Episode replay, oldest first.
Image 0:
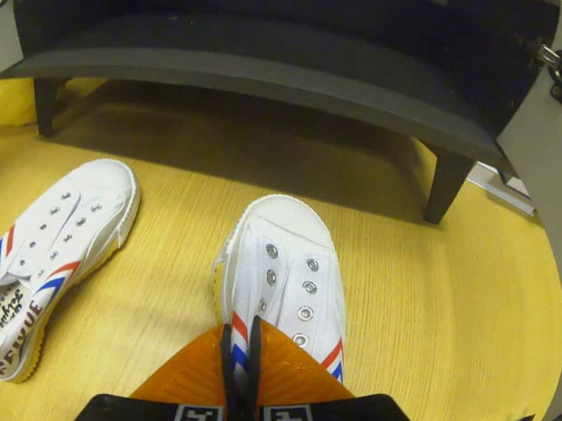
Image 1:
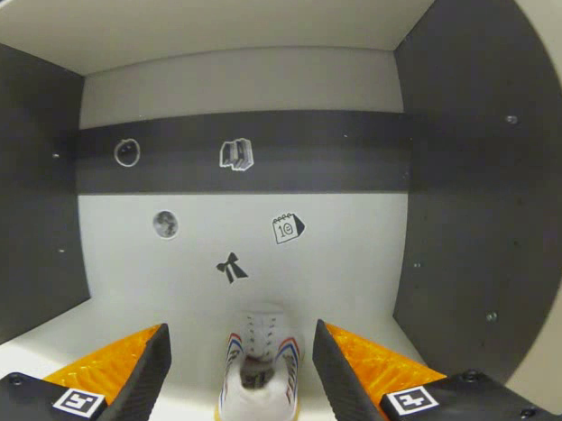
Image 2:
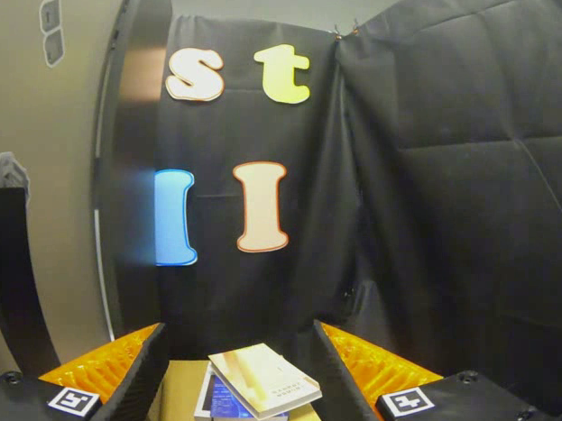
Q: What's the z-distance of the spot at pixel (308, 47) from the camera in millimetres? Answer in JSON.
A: {"estimate_mm": 911}
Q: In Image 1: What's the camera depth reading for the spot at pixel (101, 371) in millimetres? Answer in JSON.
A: {"estimate_mm": 78}
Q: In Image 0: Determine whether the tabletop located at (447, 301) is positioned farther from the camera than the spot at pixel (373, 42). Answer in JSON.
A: {"estimate": false}
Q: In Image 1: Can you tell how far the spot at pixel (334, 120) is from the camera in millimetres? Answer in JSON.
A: {"estimate_mm": 359}
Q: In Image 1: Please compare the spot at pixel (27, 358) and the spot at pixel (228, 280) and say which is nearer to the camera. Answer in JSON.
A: {"estimate": "spot at pixel (27, 358)"}
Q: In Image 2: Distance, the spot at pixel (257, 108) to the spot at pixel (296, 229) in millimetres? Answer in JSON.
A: {"estimate_mm": 432}
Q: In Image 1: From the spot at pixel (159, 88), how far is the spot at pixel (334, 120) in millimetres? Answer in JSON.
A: {"estimate_mm": 253}
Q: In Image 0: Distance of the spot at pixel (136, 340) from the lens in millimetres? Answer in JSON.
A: {"estimate_mm": 147}
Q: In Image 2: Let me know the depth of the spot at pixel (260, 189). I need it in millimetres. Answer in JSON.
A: {"estimate_mm": 806}
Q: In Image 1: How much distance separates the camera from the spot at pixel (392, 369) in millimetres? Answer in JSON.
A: {"estimate_mm": 93}
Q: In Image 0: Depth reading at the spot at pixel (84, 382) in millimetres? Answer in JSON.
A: {"estimate_mm": 115}
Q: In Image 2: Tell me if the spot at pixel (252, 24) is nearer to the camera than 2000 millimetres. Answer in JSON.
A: {"estimate": true}
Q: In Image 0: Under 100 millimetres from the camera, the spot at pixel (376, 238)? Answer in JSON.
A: {"estimate": false}
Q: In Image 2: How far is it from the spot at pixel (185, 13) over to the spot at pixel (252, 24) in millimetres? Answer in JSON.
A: {"estimate_mm": 261}
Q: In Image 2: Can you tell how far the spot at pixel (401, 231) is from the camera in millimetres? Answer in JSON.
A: {"estimate_mm": 702}
